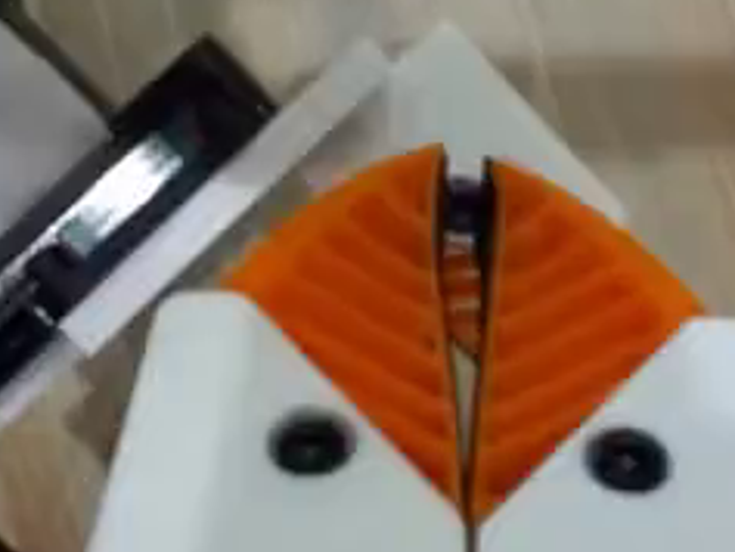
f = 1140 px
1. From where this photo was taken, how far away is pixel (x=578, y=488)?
about 0.119 m
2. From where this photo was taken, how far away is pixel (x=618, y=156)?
about 0.379 m
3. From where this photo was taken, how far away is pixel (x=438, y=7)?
about 0.373 m
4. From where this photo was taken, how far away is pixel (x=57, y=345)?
about 0.210 m
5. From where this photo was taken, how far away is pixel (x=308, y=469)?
about 0.128 m
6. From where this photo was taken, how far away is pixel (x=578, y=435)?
about 0.126 m
